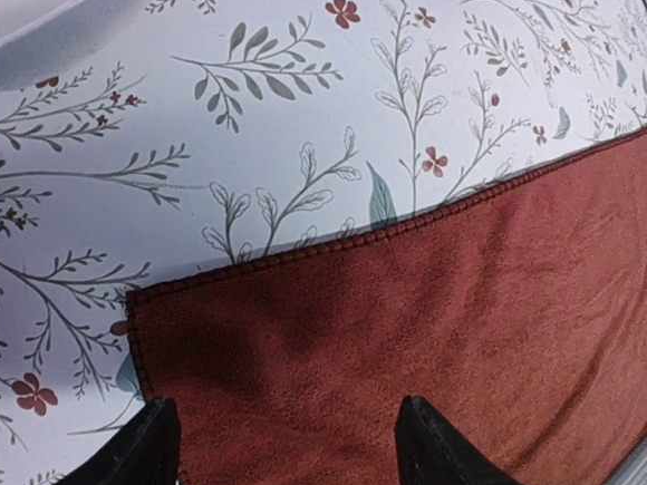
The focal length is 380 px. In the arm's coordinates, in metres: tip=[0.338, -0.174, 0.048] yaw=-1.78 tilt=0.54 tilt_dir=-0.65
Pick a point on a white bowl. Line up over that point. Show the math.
White bowl: at (13, 22)
Going straight down, the gripper lands at: (259, 367)
Gap right in the picture: about -0.102 m
Gap up in the picture: about 0.133 m
Picture right, in the arm's axes = (cos(yaw), sin(yaw)) = (cos(-1.78), sin(-1.78)) = (-0.208, -0.978)
Picture up, in the arm's axes = (-sin(yaw), cos(yaw)) = (0.978, -0.208)
Move = gap right * picture right + gap up * picture up = -0.102 * (-0.208, -0.978) + 0.133 * (0.978, -0.208) = (0.151, 0.072) m
New position = tip + move = (0.338, -0.174) + (0.151, 0.072) = (0.489, -0.102) m
Length of the move = sqrt(0.151^2 + 0.072^2) = 0.167 m
Lined up already (within 0.02 m)? 0.167 >= 0.02, so no
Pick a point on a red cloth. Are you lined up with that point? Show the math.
Red cloth: at (496, 307)
Going straight down, the gripper lands at: (259, 367)
Gap right in the picture: about 0.116 m
Gap up in the picture: about 0.013 m
Picture right, in the arm's axes = (cos(yaw), sin(yaw)) = (cos(-1.78), sin(-1.78)) = (-0.208, -0.978)
Picture up, in the arm's axes = (-sin(yaw), cos(yaw)) = (0.978, -0.208)
Move = gap right * picture right + gap up * picture up = 0.116 * (-0.208, -0.978) + 0.013 * (0.978, -0.208) = (-0.011, -0.116) m
New position = tip + move = (0.338, -0.174) + (-0.011, -0.116) = (0.327, -0.290) m
Length of the move = sqrt((-0.011)^2 + (-0.116)^2) = 0.117 m
Lined up (within 0.02 m)? 0.117 >= 0.02, so no
